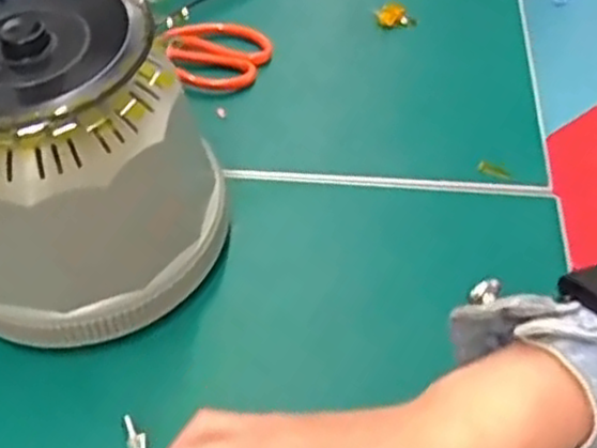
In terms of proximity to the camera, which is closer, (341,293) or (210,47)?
(341,293)

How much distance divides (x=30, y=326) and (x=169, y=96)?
0.137 meters

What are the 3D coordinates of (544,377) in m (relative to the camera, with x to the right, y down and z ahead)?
(0.098, 0.061, 0.335)

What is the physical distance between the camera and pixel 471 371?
35.1 cm

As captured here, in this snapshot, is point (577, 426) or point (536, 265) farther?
point (536, 265)

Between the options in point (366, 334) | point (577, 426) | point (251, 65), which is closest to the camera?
point (577, 426)

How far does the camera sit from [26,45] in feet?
1.148

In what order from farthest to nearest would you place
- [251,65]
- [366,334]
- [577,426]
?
[251,65] > [366,334] > [577,426]

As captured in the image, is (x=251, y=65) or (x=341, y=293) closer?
(x=341, y=293)

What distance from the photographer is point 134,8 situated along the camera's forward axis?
36.6 centimetres

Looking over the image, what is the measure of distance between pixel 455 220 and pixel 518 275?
0.047 meters

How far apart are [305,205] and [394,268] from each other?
0.065 meters

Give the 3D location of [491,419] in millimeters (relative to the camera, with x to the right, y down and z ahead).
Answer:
(75, 76, 326)

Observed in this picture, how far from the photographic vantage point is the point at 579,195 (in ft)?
2.905

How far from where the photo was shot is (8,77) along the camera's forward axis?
0.350 meters

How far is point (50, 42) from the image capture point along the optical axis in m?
0.369

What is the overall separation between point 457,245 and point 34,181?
0.830 feet

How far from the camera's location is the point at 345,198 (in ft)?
1.602

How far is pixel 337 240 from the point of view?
48.4 centimetres

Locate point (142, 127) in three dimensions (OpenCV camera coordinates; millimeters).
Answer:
(-72, -45, 363)

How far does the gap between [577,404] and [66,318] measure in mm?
238

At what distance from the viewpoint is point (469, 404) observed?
13.19 inches

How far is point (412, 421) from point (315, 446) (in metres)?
0.043
